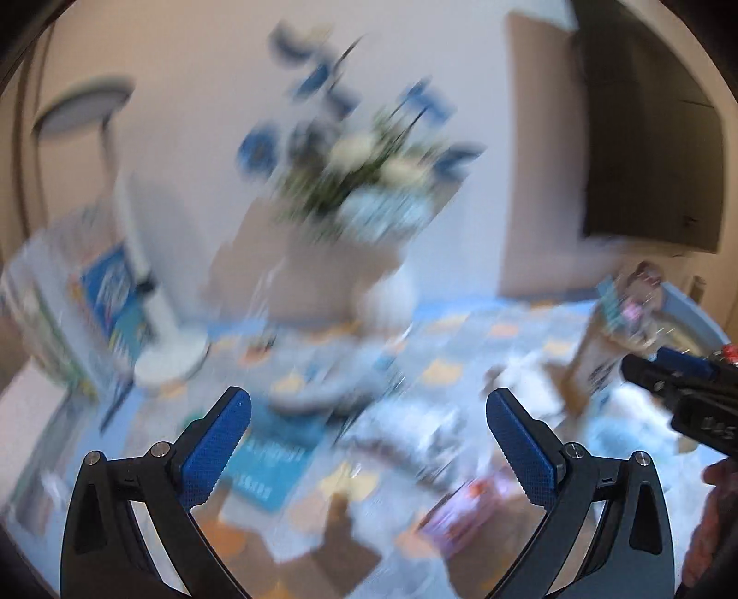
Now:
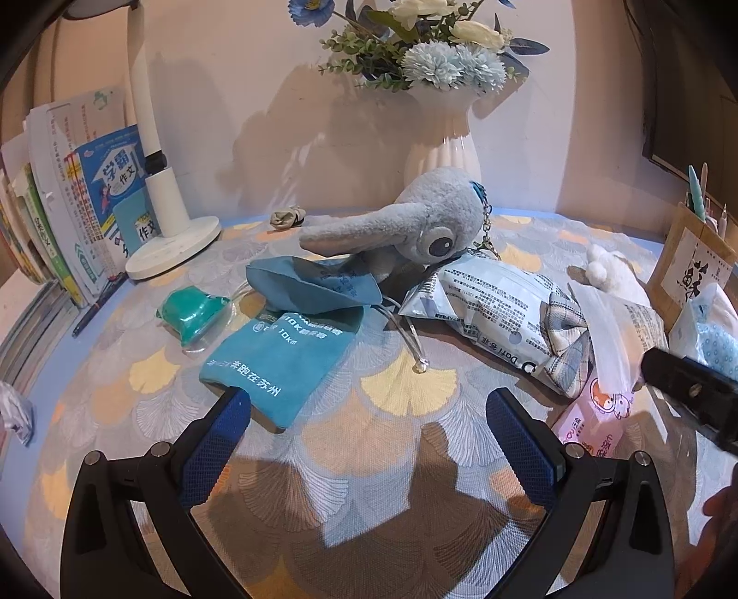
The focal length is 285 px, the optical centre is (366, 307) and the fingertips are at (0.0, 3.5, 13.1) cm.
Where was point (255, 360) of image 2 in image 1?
[253, 471]
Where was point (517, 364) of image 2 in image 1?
[413, 473]
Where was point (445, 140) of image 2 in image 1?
[380, 277]
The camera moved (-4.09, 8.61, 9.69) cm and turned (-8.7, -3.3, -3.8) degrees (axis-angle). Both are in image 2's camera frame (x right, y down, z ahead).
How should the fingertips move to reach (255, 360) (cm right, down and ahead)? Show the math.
Same point in image 1: (253, 471)
Lens distortion: too large to triangulate
Depth by eye ≈ 14.6 cm
Right of the camera ≈ -6.1 cm
Down from the camera ≈ 2.9 cm
From the fingertips = (right, down, depth) − fingertips = (-6.1, 2.9, 14.6) − (0.0, 3.5, 13.1) = (-6.1, -0.6, 1.5) cm
If I closed now, would that point be between the fingertips? no
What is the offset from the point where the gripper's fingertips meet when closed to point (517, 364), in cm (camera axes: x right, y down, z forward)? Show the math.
Same point in image 1: (413, 473)
Lens distortion: too large to triangulate
Depth by eye ≈ 15.5 cm
Right of the camera ≈ 9.3 cm
Down from the camera ≈ 3.5 cm
From the fingertips = (right, down, depth) − fingertips = (9.3, 3.5, 15.5) − (0.0, 3.5, 13.1) = (9.3, 0.0, 2.4) cm
If I closed now, would that point be between the fingertips? no
